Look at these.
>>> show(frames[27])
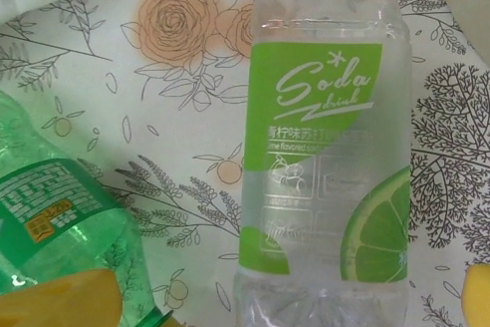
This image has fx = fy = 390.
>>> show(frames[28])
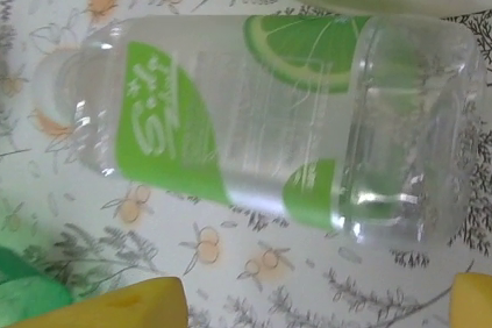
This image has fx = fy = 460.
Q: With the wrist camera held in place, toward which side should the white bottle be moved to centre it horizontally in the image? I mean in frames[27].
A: Left.
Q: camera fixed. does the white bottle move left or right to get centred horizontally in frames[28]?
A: Left.
